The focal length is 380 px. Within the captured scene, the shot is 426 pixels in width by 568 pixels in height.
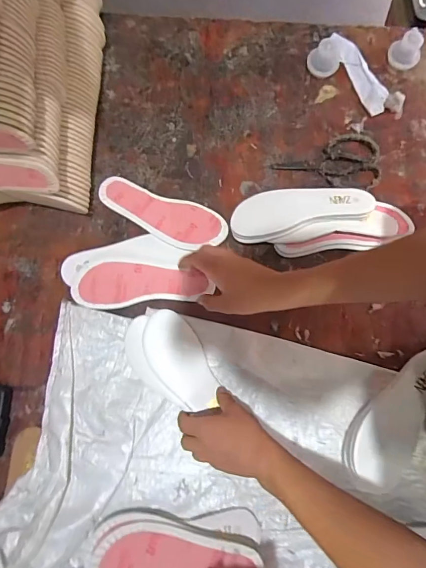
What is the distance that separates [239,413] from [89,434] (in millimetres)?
232

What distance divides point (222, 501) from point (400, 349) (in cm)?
35.8

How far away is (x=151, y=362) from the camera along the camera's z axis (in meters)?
0.573

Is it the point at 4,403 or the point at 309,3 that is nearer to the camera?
the point at 4,403

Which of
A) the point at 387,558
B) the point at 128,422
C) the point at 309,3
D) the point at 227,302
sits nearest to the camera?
the point at 387,558

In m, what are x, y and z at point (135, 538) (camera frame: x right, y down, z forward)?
(-0.104, 0.340, 0.492)

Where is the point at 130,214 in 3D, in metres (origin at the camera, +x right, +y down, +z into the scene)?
(-0.134, -0.113, 0.613)

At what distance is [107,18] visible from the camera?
2.234 ft

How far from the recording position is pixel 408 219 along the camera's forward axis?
611mm

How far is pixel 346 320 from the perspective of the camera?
589 mm

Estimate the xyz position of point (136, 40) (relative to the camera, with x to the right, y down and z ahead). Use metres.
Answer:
(-0.139, -0.442, 0.692)

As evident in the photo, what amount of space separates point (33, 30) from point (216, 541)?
0.704 meters

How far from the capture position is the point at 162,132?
0.655 meters

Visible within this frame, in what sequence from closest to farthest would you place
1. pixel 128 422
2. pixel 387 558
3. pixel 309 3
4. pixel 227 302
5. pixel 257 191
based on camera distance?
pixel 387 558, pixel 227 302, pixel 128 422, pixel 257 191, pixel 309 3

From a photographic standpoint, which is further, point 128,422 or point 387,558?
point 128,422

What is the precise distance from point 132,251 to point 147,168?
15.2cm

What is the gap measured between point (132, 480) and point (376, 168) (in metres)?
0.635

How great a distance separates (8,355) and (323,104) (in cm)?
67.6

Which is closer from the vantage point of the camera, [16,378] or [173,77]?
[16,378]

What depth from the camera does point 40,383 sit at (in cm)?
57.2

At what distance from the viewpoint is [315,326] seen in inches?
23.30

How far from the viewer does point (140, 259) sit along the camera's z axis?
591 millimetres

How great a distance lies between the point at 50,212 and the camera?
24.66 inches
